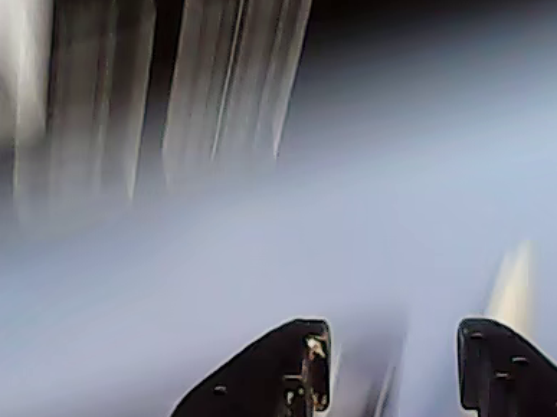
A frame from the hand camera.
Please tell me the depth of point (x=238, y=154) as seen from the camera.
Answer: 18.4 cm.
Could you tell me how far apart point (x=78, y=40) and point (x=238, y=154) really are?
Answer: 3.9 cm.
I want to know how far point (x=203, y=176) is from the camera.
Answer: 18.5 cm.
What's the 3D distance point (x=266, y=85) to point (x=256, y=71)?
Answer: 0.4 cm.
